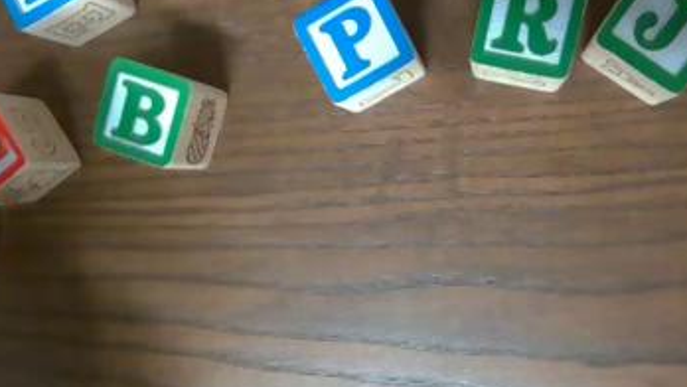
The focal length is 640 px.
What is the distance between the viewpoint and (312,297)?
0.240 meters

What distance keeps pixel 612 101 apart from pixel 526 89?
0.029 meters

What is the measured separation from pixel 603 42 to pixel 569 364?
110mm

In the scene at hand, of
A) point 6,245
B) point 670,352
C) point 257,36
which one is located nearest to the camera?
point 670,352

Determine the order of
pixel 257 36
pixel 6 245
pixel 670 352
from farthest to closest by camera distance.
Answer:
pixel 6 245 > pixel 257 36 > pixel 670 352

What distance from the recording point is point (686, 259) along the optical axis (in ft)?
0.682

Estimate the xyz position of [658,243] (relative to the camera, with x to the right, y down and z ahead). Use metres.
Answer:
(0.108, 0.017, 0.210)

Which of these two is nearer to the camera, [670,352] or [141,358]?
[670,352]

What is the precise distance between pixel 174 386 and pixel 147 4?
0.146m

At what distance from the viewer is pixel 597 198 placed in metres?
0.214

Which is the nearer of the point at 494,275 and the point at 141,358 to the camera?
the point at 494,275

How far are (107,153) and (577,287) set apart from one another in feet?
0.602

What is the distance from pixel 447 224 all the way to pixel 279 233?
0.063 meters

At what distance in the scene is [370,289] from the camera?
0.234m

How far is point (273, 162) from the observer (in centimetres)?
24.1

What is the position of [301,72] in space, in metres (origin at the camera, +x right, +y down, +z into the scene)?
(-0.015, -0.043, 0.238)

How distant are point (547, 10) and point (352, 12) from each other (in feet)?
0.192

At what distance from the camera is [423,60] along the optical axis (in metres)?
0.227

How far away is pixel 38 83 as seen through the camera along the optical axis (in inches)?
10.35

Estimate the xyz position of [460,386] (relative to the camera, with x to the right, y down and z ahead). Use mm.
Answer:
(43, 71, 228)

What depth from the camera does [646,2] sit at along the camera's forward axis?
18.1 cm

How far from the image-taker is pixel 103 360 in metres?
0.262

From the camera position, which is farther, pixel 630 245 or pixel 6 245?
pixel 6 245
